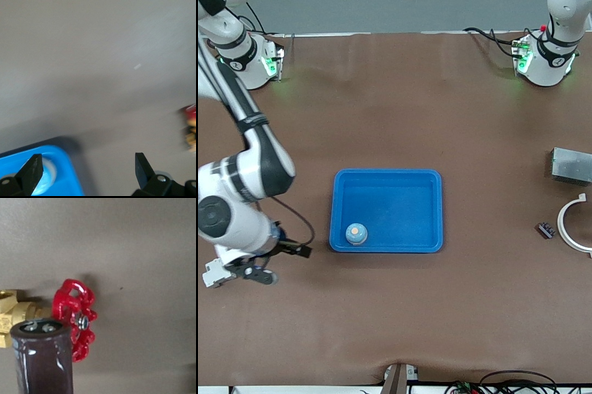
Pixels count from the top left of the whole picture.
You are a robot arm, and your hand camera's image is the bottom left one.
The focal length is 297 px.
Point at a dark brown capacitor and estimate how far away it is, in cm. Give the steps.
Pixel: (42, 383)
Edges: (19, 386), (72, 380)
Apparent span = sqrt((72 - 19)^2 + (386 - 380)^2) = 53 px
Real span: about 2.7 cm
Distance from the camera = focal length * real span / apparent span = 297 * 2.7 / 53 = 15.1 cm
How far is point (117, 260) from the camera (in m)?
0.192
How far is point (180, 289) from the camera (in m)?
0.194
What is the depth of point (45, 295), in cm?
20.7
